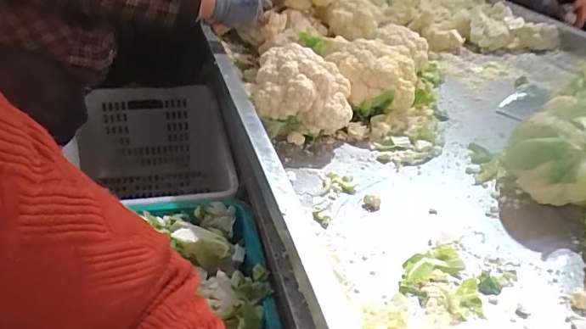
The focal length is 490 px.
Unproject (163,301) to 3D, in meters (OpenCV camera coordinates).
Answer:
(-0.080, 0.085, 0.301)

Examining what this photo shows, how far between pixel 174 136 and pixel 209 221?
0.561m

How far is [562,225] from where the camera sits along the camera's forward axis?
2.463 feet

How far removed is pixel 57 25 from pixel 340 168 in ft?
2.362

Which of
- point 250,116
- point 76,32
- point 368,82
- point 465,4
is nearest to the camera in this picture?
point 250,116

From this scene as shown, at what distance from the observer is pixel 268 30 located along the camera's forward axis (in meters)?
1.134

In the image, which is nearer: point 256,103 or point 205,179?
point 256,103

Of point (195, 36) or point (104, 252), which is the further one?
point (195, 36)

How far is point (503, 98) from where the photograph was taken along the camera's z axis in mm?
1078

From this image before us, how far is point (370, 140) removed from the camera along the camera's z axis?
88.9 cm

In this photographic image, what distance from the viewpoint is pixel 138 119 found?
131.3cm

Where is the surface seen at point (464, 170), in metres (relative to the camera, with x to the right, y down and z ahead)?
(0.292, 0.011, 0.824)

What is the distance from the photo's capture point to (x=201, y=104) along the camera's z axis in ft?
4.211

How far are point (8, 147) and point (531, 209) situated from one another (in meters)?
0.725

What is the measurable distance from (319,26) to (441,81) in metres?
0.398

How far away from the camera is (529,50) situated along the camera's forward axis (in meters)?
1.370

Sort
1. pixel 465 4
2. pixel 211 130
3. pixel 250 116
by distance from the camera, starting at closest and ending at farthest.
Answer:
pixel 250 116 < pixel 211 130 < pixel 465 4

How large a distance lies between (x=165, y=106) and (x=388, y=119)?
2.122 feet

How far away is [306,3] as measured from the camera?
1.422 metres

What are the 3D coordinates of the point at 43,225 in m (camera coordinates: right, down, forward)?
(-0.112, 0.028, 0.219)

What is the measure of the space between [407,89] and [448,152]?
14.3 cm

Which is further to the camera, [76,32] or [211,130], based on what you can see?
[211,130]

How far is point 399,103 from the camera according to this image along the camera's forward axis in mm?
945
